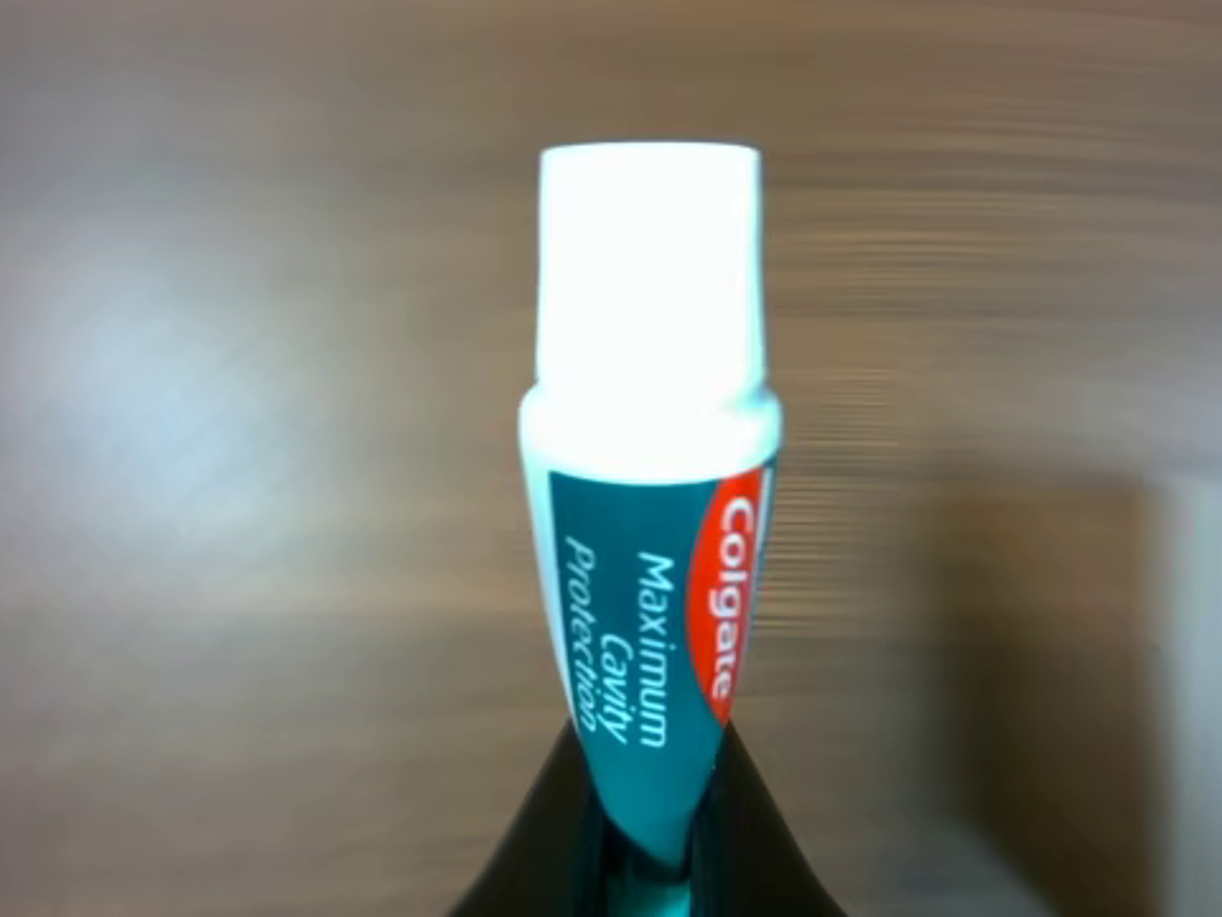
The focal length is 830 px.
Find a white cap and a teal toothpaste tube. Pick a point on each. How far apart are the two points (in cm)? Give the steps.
White cap: pixel (650, 205), depth ≈ 6.0 cm
Teal toothpaste tube: pixel (650, 421), depth ≈ 6.1 cm
Difference in the image plane ≈ 1.6 cm
Depth difference = 6.1 − 6.0 = 0.1 cm
Straight-line distance = √(difference in the image plane² + depth difference²) = √(1.6² + 0.1²) = 1.6 cm
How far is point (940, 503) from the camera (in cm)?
26.3
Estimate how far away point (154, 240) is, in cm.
23.3
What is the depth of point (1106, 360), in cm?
27.3
